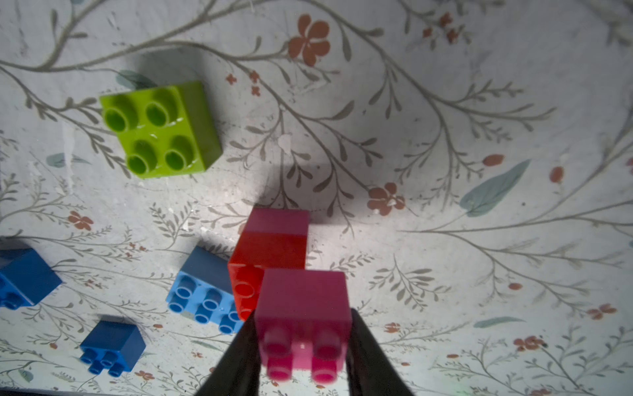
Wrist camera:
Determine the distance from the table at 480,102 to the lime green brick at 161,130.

Close to 12.9 centimetres.

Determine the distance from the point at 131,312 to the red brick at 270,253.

Close to 16.1 centimetres.

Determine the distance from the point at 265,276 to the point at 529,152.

Close to 12.6 centimetres.

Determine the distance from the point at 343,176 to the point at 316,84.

Close to 4.1 centimetres.

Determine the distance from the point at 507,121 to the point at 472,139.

Close to 1.4 centimetres.

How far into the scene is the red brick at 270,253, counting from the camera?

9.9 centimetres, roughly.

